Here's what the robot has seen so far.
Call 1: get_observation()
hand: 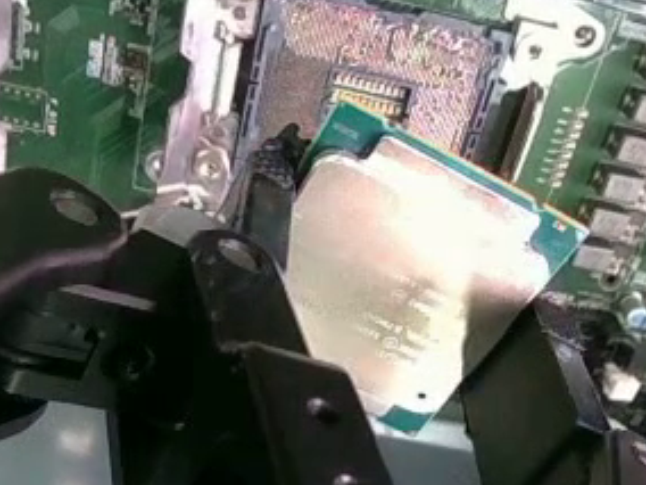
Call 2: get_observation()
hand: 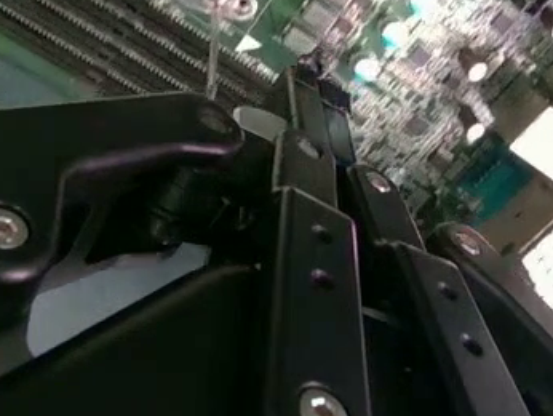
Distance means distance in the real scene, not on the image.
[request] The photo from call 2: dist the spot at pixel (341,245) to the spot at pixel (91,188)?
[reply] 3.8 cm
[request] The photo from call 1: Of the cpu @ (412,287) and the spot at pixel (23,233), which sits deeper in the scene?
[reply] the cpu @ (412,287)
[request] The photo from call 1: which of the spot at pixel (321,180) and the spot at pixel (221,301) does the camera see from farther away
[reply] the spot at pixel (321,180)
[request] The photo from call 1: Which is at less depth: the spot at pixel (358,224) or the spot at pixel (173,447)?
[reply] the spot at pixel (173,447)
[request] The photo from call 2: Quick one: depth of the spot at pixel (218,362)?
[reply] 7.7 cm
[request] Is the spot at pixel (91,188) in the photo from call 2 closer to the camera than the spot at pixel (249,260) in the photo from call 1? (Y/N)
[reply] Y
